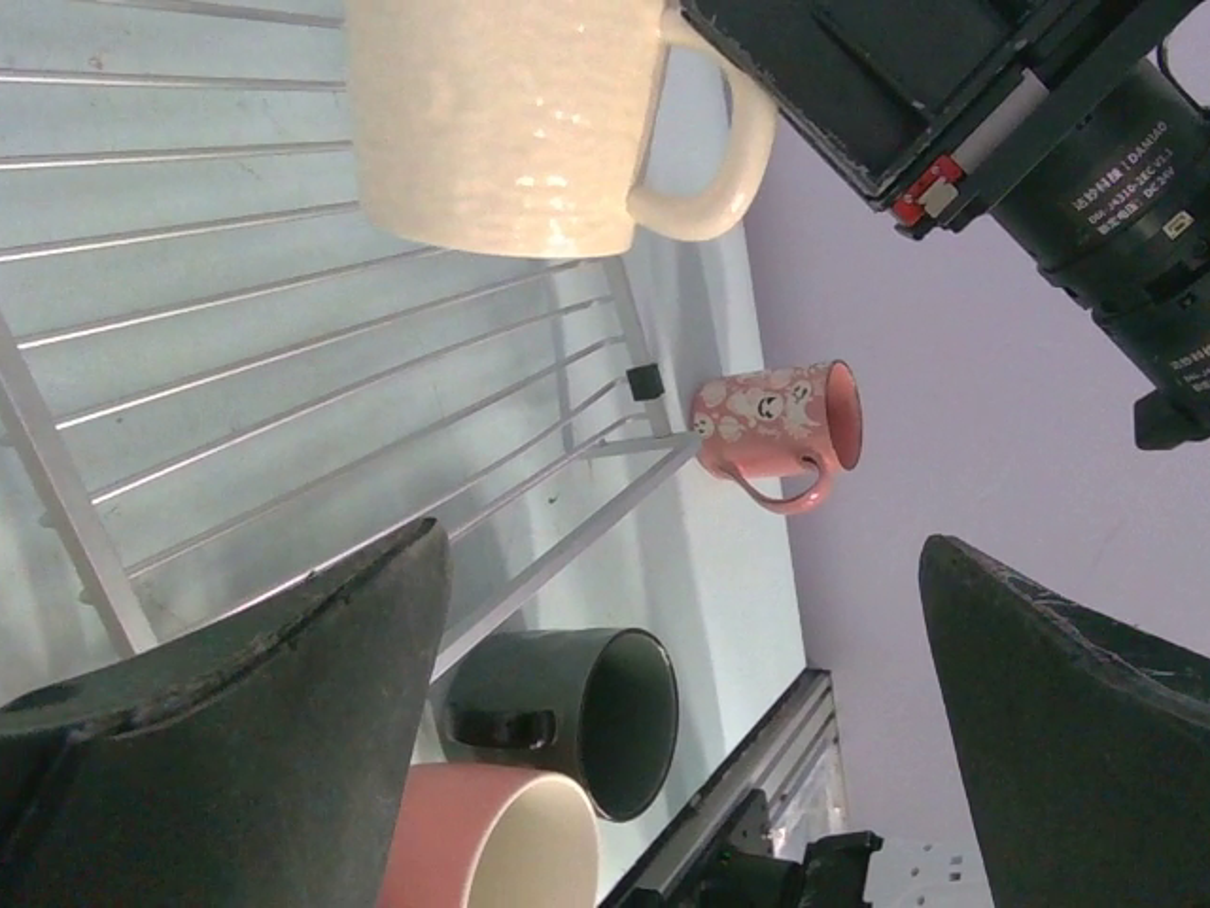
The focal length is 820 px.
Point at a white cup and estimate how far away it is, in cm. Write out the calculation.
Location: (500, 86)
Edges: (354, 129), (774, 129)
Size in pixels = 774 - 354 = 420 px
Real size ≈ 12.2 cm
Depth = focal length * real size / size in pixels = 820 * 12.2 / 420 = 23.8 cm
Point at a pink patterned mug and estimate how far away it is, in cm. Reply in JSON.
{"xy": [777, 417], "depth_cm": 61.6}
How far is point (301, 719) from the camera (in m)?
0.094
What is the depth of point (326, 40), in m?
0.373
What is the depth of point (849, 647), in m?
0.867
